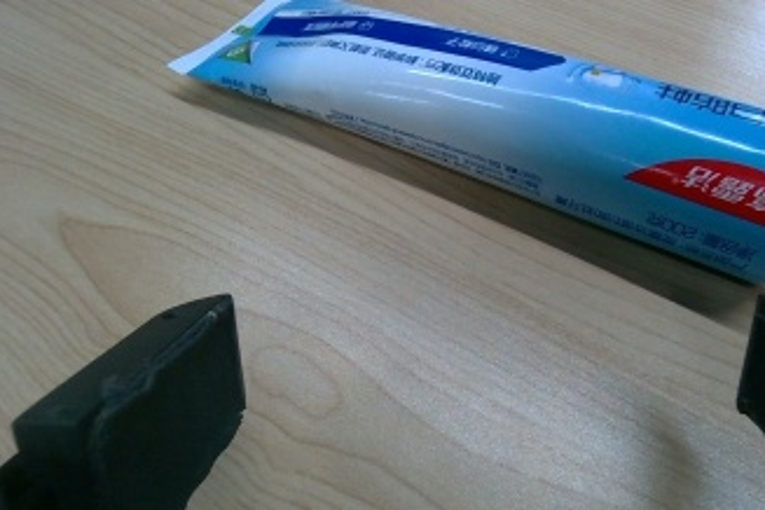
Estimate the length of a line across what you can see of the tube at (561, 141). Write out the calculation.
True span ~ 3.6 cm
Edges: (545, 204), (584, 59)
Apparent span = sqrt((584 - 545)**2 + (204 - 59)**2) = 150 px
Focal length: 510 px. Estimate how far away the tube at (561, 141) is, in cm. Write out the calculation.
Distance = focal length * true span / apparent span = 510 * 3.6 / 150 = 12.2 cm
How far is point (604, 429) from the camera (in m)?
0.112
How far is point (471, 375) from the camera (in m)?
0.119
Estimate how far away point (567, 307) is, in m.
0.128
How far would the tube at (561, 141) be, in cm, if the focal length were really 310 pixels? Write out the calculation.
Distance = focal length * true span / apparent span = 310 * 3.6 / 150 = 7.4 cm
